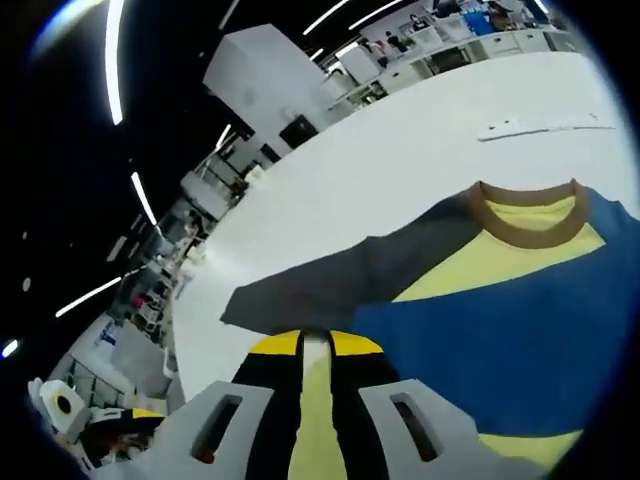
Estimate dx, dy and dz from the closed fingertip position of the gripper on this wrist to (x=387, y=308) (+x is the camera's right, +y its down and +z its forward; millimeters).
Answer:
(51, 4, 44)

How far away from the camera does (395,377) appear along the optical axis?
2.65 inches

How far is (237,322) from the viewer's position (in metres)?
0.344

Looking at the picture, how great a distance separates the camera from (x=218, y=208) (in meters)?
6.822

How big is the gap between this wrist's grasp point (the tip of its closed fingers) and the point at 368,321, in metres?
0.061

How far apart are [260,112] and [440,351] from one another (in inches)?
127.23

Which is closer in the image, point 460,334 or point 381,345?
point 460,334

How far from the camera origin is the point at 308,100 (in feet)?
7.625

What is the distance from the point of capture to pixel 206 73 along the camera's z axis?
7.137 ft

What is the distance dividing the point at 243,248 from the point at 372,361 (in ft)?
1.890

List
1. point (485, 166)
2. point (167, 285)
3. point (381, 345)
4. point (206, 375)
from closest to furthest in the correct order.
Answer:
point (381, 345) < point (485, 166) < point (206, 375) < point (167, 285)

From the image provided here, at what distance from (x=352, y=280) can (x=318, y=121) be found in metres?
2.755

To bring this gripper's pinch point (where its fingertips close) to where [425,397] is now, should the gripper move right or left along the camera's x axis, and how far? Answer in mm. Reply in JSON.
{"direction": "right", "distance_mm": 29}

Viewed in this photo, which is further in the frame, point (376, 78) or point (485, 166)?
point (376, 78)

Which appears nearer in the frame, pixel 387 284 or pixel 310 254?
pixel 387 284

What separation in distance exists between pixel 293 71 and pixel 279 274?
9.909ft

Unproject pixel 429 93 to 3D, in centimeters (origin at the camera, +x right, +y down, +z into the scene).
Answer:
(33.1, -42.9, 44.0)

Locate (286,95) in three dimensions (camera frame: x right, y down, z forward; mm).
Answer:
(-370, -1845, 2220)

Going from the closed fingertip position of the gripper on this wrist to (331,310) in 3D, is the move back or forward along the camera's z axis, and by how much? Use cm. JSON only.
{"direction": "forward", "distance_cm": 8.4}

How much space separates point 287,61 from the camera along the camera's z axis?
2.155m

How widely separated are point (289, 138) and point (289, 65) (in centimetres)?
116.4

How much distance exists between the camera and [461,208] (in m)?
0.167

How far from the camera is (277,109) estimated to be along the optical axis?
7.994ft

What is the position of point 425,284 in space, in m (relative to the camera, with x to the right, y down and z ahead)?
(0.094, 0.038, 0.162)

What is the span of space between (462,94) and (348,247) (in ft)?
1.522

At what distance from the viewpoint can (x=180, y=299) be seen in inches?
35.13

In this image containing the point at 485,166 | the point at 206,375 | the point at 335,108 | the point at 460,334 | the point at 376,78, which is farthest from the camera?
the point at 335,108
